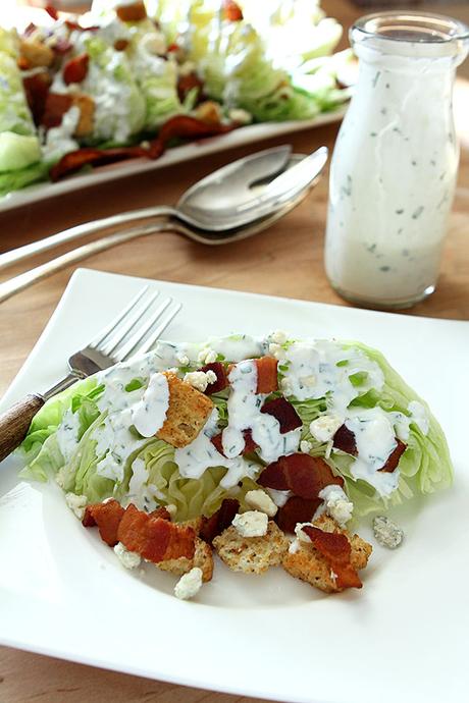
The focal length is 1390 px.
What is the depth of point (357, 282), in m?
0.757
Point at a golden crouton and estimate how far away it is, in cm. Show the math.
Pixel: (318, 563)
Opposite edges: (288, 572), (366, 542)
Apparent size = sqrt((366 - 288)^2 + (572 - 542)^2) = 84 px
True size: about 3.3 cm
Distance from the camera = focal length * true size / apparent size = 1390 * 3.3 / 84 = 54.6 cm
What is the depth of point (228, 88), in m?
0.941
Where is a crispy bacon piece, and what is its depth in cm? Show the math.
Pixel: (125, 152)
Opposite edges: (44, 125), (231, 127)
Apparent size = sqrt((231 - 44)^2 + (127 - 125)^2) = 187 px
True size: about 11.6 cm
Distance from the camera = focal length * true size / apparent size = 1390 * 11.6 / 187 = 86.2 cm
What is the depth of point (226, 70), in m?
0.936
